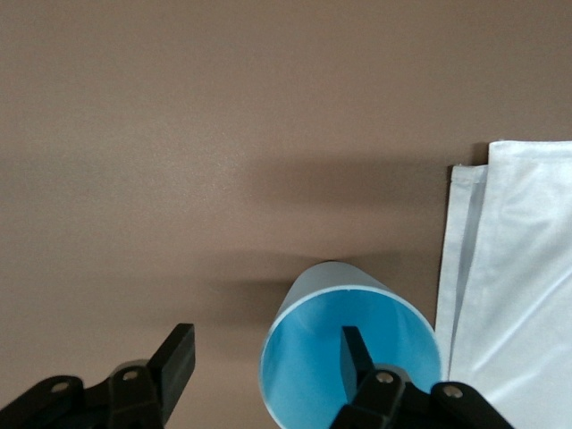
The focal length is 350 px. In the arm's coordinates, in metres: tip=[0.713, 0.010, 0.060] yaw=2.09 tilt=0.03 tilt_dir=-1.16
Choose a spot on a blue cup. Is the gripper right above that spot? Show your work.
Blue cup: at (366, 301)
Going straight down, the gripper lands at: (267, 349)
Error right in the image ≈ 0.059 m
Error up in the image ≈ 0.002 m
Image right, in the arm's axes = (cos(yaw), sin(yaw)) = (cos(2.09), sin(2.09)) = (-0.496, 0.868)
Image up, in the arm's axes = (-sin(yaw), cos(yaw)) = (-0.868, -0.496)
Move = error right * image right + error up * image up = 0.059 * (-0.496, 0.868) + 0.002 * (-0.868, -0.496) = (-0.031, 0.050) m
New position = tip + move = (0.713, 0.010) + (-0.031, 0.050) = (0.682, 0.060) m
Length of the move = sqrt((-0.031)^2 + 0.050^2) = 0.059 m
Lined up (within 0.02 m)? 0.059 >= 0.02, so no
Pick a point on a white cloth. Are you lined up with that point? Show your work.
White cloth: at (503, 328)
Going straight down, the gripper lands at: (267, 349)
Error right in the image ≈ 0.146 m
Error up in the image ≈ -0.017 m (as if seen from straight overhead; perspective puts the point's pixel above the landing spot)
Image right, in the arm's axes = (cos(yaw), sin(yaw)) = (cos(2.09), sin(2.09)) = (-0.496, 0.868)
Image up, in the arm's axes = (-sin(yaw), cos(yaw)) = (-0.868, -0.496)
Move = error right * image right + error up * image up = 0.146 * (-0.496, 0.868) + (-0.017) * (-0.868, -0.496) = (-0.058, 0.135) m
New position = tip + move = (0.713, 0.010) + (-0.058, 0.135) = (0.655, 0.145) m
Length of the move = sqrt((-0.058)^2 + 0.135^2) = 0.147 m
Lined up (within 0.02 m)? 0.147 >= 0.02, so no
